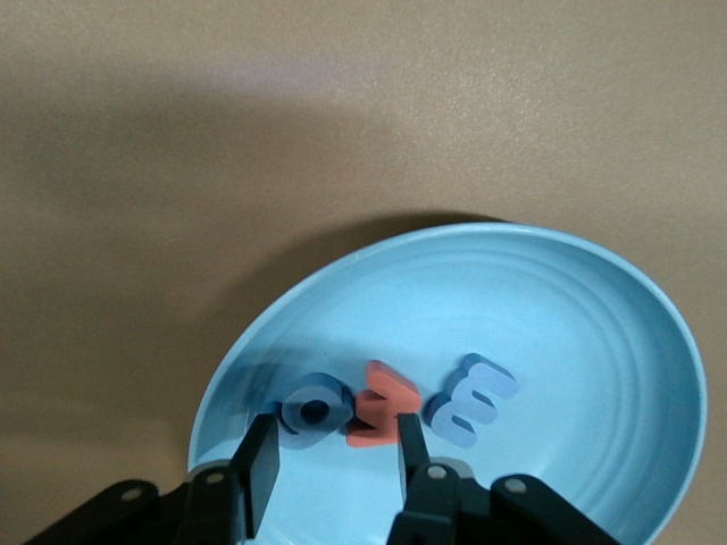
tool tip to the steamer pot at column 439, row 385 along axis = not found
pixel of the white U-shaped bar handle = no white U-shaped bar handle visible
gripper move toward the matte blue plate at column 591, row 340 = right 10.1 cm, then up 3.2 cm, then forward 1.5 cm
